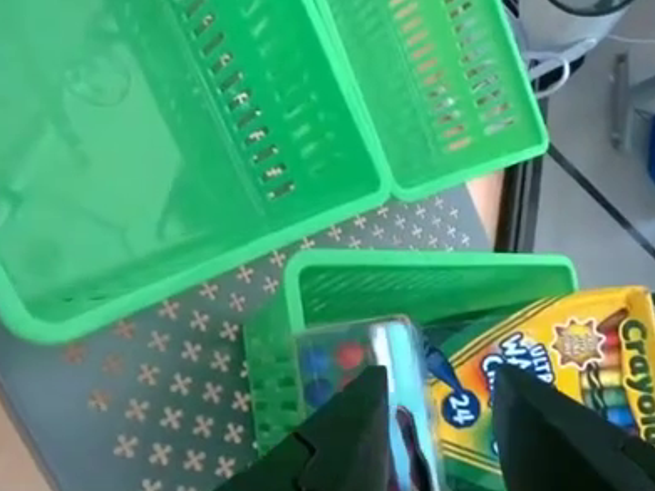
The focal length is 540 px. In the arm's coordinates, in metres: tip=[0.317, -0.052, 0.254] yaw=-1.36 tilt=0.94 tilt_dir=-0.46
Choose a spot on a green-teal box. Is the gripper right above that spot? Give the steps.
Green-teal box: at (349, 354)
Where the gripper would land: (213, 424)
Offset right in the image ≈ 0.002 m
Offset up in the image ≈ 0.013 m
Image right, in the arm's axes = (cos(yaw), sin(yaw)) = (cos(-1.36), sin(-1.36)) = (0.209, -0.978)
Image up, in the arm's axes = (-sin(yaw), cos(yaw)) = (0.978, 0.209)
Move = offset right × image right + offset up × image up = 0.002 × (0.209, -0.978) + 0.013 × (0.978, 0.209) = (0.013, 0.001) m
Goal = tip + move = (0.317, -0.052) + (0.013, 0.001) = (0.330, -0.051) m
Distance to move = √(0.013² + 0.001²) = 0.013 m
Lined up (within 0.02 m)? 0.013 < 0.02, so yes
